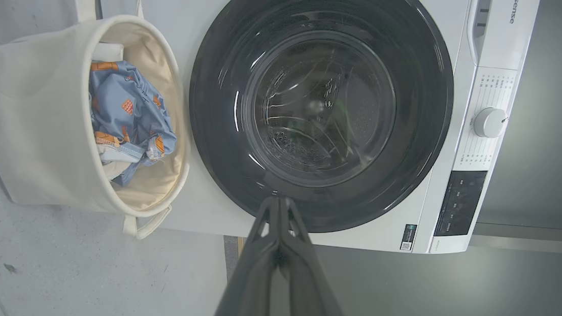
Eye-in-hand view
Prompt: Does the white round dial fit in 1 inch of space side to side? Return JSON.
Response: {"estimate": false}

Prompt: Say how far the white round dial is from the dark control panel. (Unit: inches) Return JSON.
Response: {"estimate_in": 6.5}

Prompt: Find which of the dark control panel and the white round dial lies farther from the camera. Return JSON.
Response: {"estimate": "dark control panel"}

